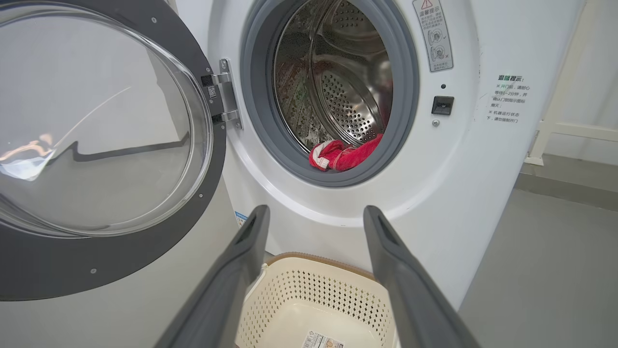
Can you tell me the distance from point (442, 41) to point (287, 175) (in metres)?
0.353

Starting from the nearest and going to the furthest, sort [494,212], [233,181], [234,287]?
[234,287] → [494,212] → [233,181]

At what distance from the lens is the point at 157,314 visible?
60.9 centimetres

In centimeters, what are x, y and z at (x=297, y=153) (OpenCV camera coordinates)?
(-2.3, -9.3, 53.7)

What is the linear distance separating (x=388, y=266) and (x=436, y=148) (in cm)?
28.9

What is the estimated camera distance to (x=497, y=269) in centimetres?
62.8

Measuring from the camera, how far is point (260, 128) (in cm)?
50.6

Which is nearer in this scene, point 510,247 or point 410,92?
point 410,92

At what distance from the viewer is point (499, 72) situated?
22.7cm

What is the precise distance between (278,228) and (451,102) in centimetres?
45.9

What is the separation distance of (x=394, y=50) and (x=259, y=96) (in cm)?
29.0

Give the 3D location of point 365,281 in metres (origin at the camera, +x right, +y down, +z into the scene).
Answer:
(0.118, 0.178, 0.482)

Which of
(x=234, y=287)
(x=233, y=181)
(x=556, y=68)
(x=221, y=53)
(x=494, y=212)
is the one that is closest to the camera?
(x=234, y=287)

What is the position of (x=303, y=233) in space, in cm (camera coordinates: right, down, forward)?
(-1.0, 9.2, 55.7)

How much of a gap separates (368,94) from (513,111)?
1.573ft

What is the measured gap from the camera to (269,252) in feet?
2.318

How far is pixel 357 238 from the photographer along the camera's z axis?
458mm

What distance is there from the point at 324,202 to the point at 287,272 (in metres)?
0.201

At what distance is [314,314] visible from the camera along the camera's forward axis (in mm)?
567

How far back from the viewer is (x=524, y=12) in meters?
0.197

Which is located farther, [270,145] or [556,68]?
[270,145]

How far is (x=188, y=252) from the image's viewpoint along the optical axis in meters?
0.765

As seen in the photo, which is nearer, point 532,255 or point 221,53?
point 221,53
